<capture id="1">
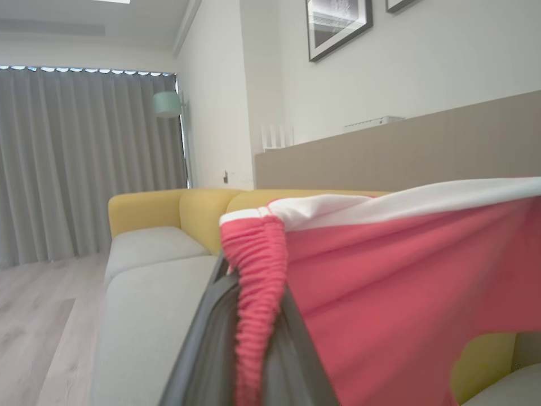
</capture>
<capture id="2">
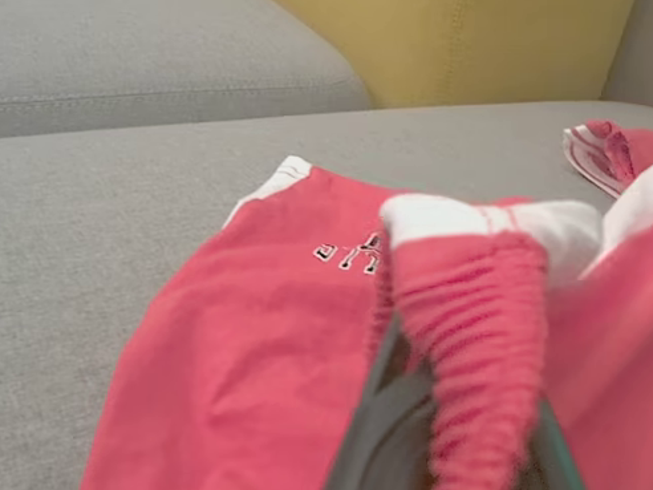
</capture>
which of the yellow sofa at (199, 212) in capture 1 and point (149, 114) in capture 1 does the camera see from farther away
point (149, 114) in capture 1
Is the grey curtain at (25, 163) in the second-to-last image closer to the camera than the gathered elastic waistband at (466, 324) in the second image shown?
no
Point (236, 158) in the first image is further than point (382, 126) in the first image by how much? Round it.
1.1m
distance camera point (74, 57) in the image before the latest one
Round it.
2.8m
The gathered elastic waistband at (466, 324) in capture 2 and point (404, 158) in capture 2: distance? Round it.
0.4m
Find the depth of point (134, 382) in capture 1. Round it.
0.5m
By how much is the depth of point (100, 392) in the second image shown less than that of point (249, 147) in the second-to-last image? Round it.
1.5m
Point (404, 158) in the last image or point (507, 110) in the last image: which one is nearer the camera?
point (404, 158) in the last image
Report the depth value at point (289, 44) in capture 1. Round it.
1.8m
